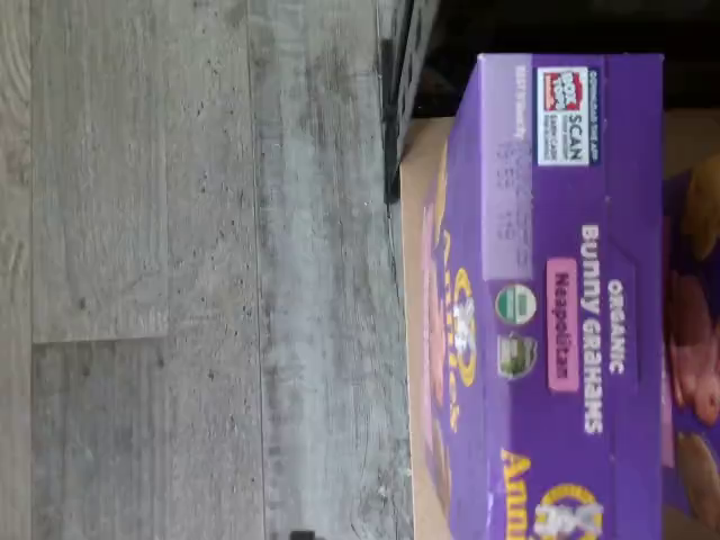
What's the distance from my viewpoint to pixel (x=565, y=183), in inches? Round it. Estimated at 7 inches.
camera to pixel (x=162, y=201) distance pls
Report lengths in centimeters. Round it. I'd estimate 44 centimeters.
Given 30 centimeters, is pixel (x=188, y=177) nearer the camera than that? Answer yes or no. No
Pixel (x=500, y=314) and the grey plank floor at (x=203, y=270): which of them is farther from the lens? The grey plank floor at (x=203, y=270) is the farther one.
